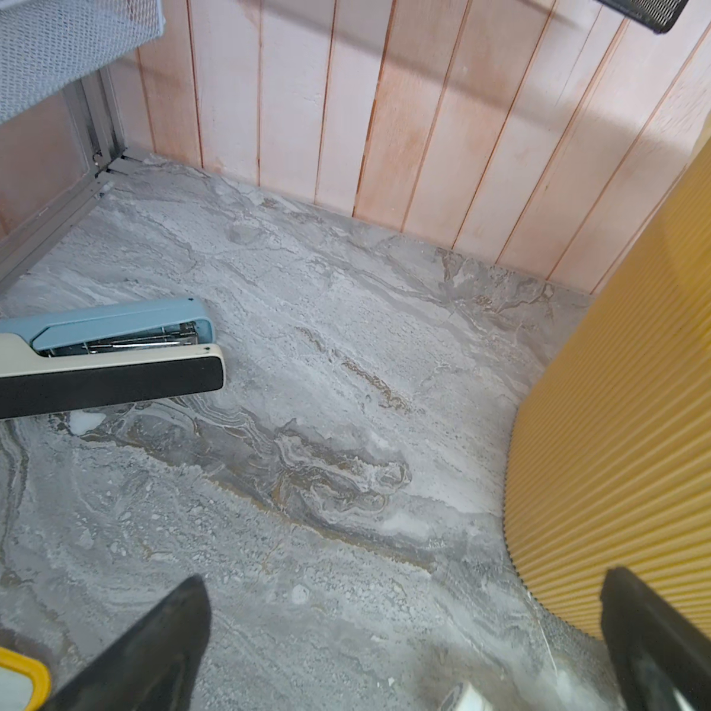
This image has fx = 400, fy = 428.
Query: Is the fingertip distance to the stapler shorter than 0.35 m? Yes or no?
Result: yes
